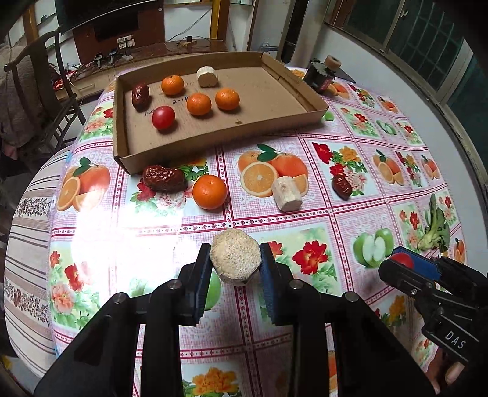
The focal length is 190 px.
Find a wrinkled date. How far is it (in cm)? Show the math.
Location: (165, 179)
Edge pixels: (163, 192), (167, 167)
Apparent size = √((167 - 163)² + (192 - 167)²) = 25 px
Actual size ≈ 2.5 cm
Distance = focal length · actual size / apparent size = 190 · 2.5 / 25 = 19.0 cm
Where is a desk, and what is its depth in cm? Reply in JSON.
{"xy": [128, 220], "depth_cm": 17.2}
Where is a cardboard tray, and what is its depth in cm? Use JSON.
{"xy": [308, 95], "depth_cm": 26.7}
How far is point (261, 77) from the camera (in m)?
0.313
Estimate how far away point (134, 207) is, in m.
0.179
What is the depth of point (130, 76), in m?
0.237
